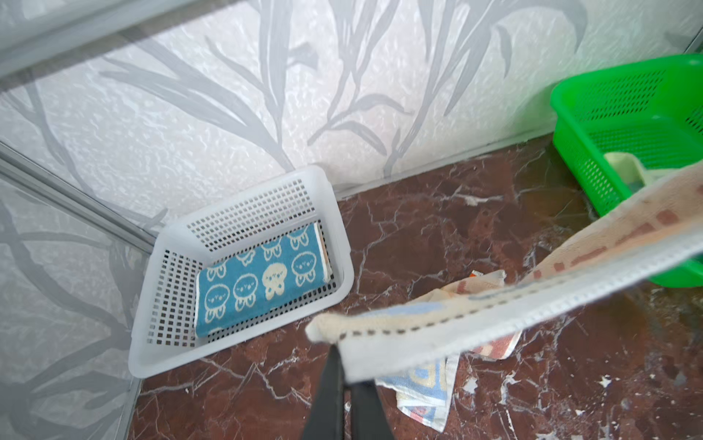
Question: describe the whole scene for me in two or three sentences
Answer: a gripper is holding up the edge of a light patterned cloth over a dark reddish-brown marbled surface. a white plastic basket with a folded blue cloth printed with white bunny faces sits on the left, and a bright green basket is on the right. behind them are pale panels with a grey leaf pattern.

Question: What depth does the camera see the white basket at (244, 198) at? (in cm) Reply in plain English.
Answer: The image puts the white basket at (244, 198) at a depth of 49 cm.

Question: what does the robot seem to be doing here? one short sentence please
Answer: it seems to be handling a towel, maybe folding it or moving it between baskets.

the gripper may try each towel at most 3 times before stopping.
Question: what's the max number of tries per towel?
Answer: 3 tries

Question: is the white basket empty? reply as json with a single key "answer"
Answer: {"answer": "no"}

